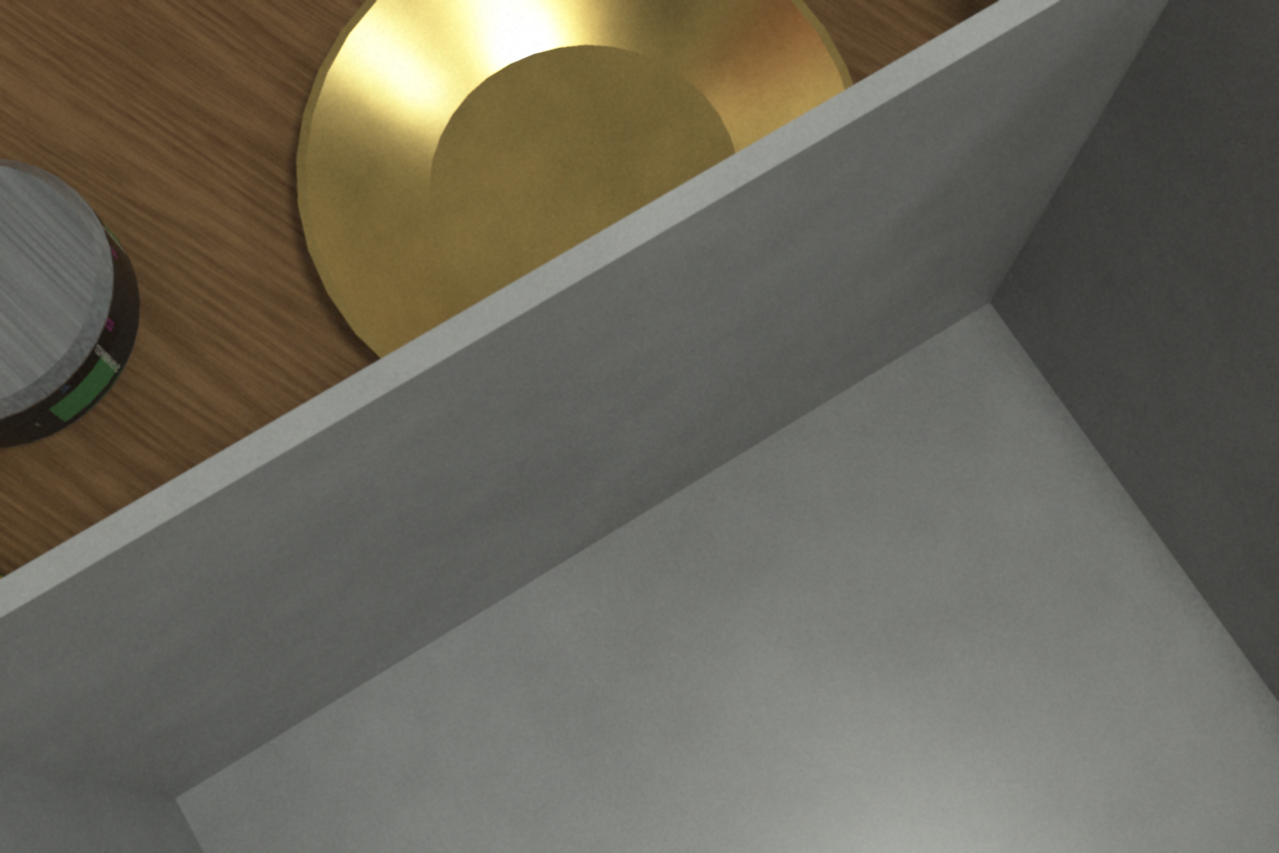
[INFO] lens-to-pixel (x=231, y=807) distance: 47 centimetres
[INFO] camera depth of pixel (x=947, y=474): 49 centimetres
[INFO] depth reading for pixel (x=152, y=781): 43 centimetres
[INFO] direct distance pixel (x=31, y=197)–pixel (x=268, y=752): 18 centimetres
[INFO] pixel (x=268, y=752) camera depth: 47 centimetres
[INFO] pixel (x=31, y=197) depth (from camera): 49 centimetres
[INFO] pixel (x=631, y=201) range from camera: 52 centimetres
